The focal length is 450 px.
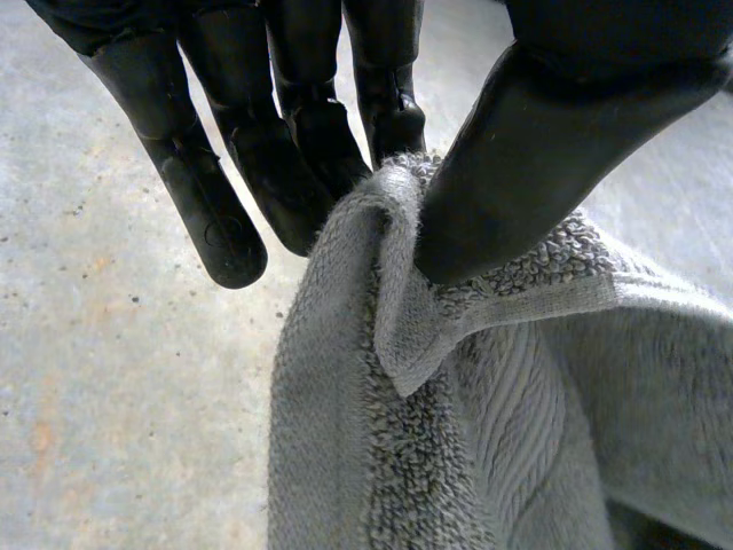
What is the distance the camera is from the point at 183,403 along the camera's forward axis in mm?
512

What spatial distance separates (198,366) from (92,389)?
0.112m

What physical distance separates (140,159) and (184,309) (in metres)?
0.254

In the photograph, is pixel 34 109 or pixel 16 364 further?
pixel 34 109

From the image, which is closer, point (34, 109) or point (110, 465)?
point (110, 465)

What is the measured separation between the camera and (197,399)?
52.0 cm

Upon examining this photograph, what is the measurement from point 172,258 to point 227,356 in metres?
0.156

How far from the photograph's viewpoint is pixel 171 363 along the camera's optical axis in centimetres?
53.0

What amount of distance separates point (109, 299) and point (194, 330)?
0.352ft

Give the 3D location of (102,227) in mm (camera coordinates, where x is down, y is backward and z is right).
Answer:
(-68, -587, -348)

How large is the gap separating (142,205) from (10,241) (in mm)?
155

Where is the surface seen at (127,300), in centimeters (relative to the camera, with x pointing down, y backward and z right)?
(2.7, -55.1, -29.5)

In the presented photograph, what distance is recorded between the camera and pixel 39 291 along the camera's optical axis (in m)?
0.523

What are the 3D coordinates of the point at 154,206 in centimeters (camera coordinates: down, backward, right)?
(-10.1, -62.5, -29.8)

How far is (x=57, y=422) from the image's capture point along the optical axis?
0.465m

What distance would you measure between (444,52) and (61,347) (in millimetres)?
1056

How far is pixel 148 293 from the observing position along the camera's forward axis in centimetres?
56.3

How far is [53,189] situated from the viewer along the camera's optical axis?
0.589 meters

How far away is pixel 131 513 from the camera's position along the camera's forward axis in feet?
1.462

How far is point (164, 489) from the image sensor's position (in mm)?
465
